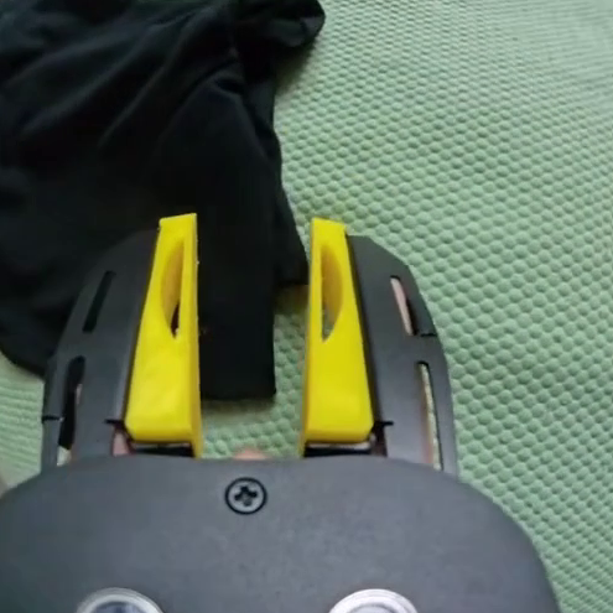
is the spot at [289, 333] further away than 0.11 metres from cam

yes

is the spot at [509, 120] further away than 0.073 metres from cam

yes

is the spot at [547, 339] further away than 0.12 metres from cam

yes

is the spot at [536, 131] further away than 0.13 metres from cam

yes

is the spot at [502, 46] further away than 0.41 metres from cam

no

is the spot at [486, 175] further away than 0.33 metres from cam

no

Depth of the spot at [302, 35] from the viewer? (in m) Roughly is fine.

0.20

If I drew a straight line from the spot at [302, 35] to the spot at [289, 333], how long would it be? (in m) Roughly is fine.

0.20

